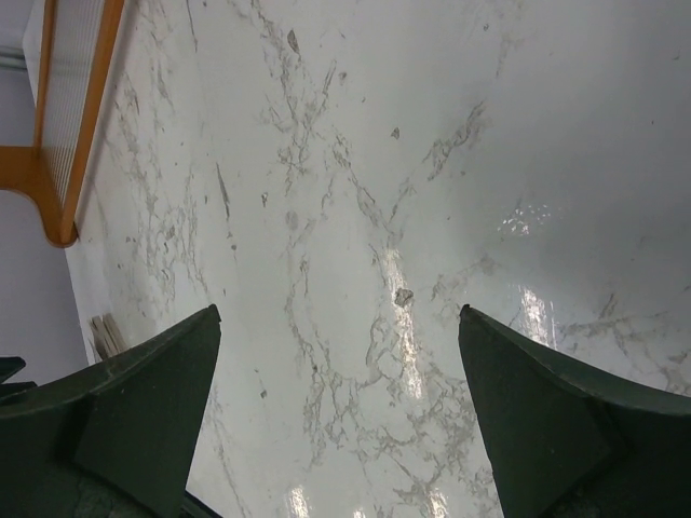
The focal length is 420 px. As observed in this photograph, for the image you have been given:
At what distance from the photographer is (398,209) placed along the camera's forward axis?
0.21 metres

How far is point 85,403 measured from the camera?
0.07 metres

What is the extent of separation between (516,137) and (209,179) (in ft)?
0.82

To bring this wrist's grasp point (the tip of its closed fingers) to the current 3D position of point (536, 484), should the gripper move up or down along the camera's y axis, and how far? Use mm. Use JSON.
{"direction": "down", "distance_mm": 28}

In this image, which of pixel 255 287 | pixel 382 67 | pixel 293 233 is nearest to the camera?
pixel 382 67

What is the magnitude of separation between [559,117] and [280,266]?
19.3 cm

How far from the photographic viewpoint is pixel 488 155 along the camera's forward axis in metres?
0.17

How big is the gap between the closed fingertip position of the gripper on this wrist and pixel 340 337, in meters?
0.11

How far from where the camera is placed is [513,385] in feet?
0.33

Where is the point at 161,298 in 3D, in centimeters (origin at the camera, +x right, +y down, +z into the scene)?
(-19.7, 4.2, 45.6)

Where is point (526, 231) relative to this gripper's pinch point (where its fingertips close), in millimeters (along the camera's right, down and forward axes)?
(75, -32, 20)

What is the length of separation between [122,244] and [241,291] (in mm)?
273

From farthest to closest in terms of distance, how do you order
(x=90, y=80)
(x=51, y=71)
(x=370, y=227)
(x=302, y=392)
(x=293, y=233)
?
(x=51, y=71), (x=90, y=80), (x=302, y=392), (x=293, y=233), (x=370, y=227)

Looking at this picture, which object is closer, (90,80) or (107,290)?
(90,80)

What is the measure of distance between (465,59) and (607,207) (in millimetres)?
82

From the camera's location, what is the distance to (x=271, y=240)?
29.4 centimetres

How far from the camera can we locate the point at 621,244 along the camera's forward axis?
0.479 feet

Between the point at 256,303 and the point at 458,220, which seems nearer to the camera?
the point at 458,220

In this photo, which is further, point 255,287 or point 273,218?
point 255,287

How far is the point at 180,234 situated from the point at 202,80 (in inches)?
5.62

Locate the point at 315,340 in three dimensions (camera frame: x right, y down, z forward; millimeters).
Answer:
(-18, 53, 276)

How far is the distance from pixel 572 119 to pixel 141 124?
0.40 metres

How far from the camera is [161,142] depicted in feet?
1.30

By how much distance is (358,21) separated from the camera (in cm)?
21.1

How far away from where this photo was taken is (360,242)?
0.768 feet

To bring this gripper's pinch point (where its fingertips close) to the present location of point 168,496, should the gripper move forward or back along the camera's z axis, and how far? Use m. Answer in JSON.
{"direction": "back", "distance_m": 0.043}

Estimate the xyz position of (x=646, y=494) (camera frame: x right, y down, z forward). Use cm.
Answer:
(4.4, 3.4, 6.1)
